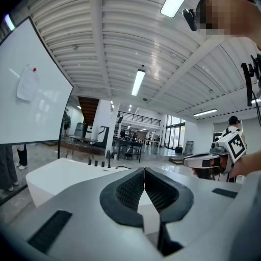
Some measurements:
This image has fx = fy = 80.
Along the viewing direction, how far away is point (207, 140) (meters)? Roughly is fine. Reply in plain English.
About 3.4 meters.
Does point (111, 110) appear deeper in the image than point (99, 110)? Return a boolean.
True
Depth of point (94, 154) from the viewer (meters)? Roughly is fine. Reply in plain English.
Maybe 3.5 meters.
What's the distance to point (137, 159) from the camera position (meters)? Roughly is fine. Reply in plain English.
It's about 3.7 meters away.
Find the distance between point (112, 157) and the camera. Measure in meters. Roughly is fine. Reply in plain English.
I'd say 3.4 meters.
what depth is point (214, 119) at
Measure in meters. Roughly is fine. Reply in plain English.
It's about 3.0 meters away.
